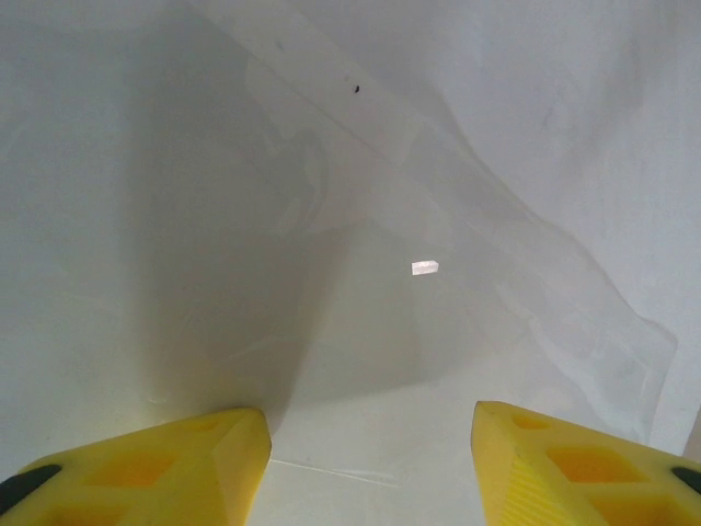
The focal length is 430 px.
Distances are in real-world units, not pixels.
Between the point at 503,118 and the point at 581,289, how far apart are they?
53 millimetres

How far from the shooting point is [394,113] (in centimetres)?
7.6

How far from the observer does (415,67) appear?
0.075 meters

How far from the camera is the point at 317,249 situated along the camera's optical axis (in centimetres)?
8.0

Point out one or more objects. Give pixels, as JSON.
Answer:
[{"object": "clear plastic sheet", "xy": [526, 296]}]

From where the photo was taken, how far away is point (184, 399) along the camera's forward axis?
8.1cm

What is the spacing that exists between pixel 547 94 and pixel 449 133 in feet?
0.077

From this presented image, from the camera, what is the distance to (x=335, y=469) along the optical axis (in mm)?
98

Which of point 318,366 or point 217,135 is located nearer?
point 217,135

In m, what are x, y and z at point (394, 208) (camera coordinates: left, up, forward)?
(-0.007, 0.011, 0.083)

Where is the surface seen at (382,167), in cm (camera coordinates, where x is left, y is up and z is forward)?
(-0.5, 1.8, 7.9)

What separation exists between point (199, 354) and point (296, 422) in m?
0.026

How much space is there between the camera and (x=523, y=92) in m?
0.084

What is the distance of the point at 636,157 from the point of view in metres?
0.102

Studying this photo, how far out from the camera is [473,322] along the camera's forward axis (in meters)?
0.101

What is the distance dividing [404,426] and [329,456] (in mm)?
20

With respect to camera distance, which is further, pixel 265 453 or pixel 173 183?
pixel 265 453
